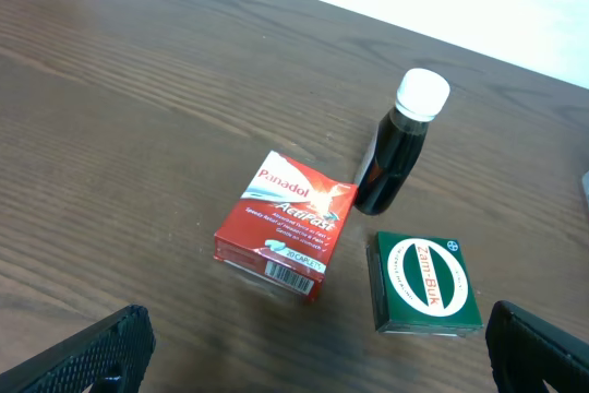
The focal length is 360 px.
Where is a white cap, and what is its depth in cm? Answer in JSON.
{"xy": [423, 88], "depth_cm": 21.9}
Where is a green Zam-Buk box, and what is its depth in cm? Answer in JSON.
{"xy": [423, 301], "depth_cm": 22.0}
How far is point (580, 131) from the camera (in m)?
0.45
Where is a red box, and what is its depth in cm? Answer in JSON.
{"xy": [278, 234], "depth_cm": 22.3}
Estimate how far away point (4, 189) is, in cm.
23.5
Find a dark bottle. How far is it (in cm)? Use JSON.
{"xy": [394, 147], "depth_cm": 24.1}
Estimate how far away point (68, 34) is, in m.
0.36
